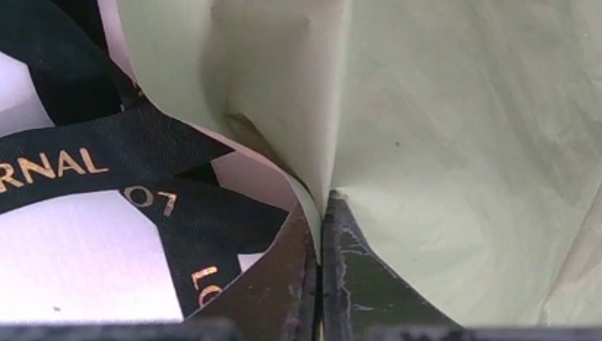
### Which one is more in the foreground, pixel [149, 167] or pixel [244, 284]?
1) pixel [149, 167]
2) pixel [244, 284]
2

### What's the spatial distance between pixel [100, 73] and pixel [171, 145]?
1) 32 millimeters
2) 59 millimeters
1

### Calculate the distance from pixel [136, 221] to pixel [414, 28].
1) 38 millimeters
2) 68 millimeters
3) 124 millimeters
4) 21 millimeters
3

### How far away does pixel [136, 221] sit from the point where this was shot?
1) 221 millimeters
2) 611 millimeters
3) 311 millimeters
4) 436 millimeters
1

